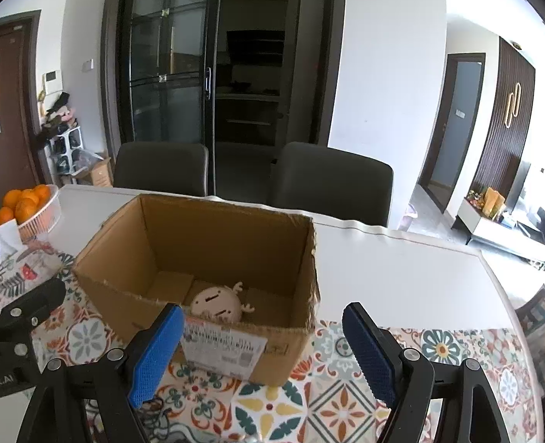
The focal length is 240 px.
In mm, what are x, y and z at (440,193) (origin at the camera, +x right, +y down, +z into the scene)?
(2463, -463, 2857)

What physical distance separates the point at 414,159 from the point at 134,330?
1537mm

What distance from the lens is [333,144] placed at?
4.211ft

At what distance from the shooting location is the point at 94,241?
0.210 m

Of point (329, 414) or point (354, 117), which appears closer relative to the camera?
point (329, 414)

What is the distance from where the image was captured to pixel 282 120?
1.503 m

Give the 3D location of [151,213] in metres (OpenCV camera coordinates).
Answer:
(-0.168, -0.014, 0.301)

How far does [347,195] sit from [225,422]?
26.21 inches

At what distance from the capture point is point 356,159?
0.697 metres

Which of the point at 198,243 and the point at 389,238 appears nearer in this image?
the point at 198,243

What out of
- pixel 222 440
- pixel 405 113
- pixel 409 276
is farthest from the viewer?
pixel 405 113

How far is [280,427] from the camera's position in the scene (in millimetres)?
196

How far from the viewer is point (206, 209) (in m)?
0.286

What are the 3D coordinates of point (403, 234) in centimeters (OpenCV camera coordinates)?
(34.3, 2.7, 55.3)

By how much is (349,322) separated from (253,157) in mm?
3037

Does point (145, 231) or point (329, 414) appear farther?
point (145, 231)

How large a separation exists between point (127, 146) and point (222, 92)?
2.867 meters

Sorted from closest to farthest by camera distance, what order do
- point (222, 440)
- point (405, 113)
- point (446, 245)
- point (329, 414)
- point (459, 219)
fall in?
point (222, 440) < point (329, 414) < point (446, 245) < point (405, 113) < point (459, 219)

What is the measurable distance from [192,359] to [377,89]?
1389mm

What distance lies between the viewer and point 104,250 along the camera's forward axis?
22.8 centimetres

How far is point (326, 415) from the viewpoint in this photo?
21.0 centimetres

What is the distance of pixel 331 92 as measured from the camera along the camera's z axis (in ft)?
3.687

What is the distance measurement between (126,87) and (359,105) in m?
1.573
